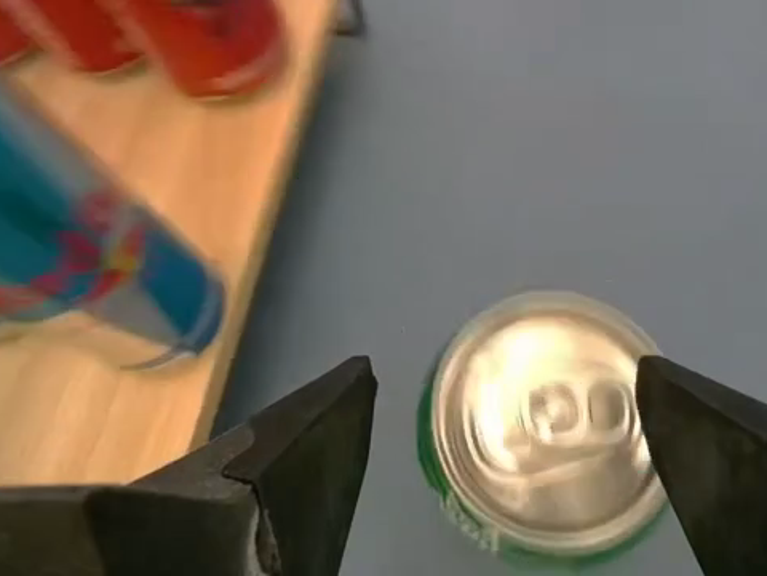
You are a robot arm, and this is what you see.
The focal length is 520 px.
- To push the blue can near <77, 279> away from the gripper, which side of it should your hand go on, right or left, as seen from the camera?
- Right
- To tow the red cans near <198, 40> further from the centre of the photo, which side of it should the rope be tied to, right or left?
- Left
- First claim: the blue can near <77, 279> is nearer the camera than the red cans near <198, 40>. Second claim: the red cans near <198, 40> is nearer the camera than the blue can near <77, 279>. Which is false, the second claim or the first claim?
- The second claim
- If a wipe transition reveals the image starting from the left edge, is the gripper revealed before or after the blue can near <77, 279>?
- After
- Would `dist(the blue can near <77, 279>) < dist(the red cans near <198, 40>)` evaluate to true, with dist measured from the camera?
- Yes
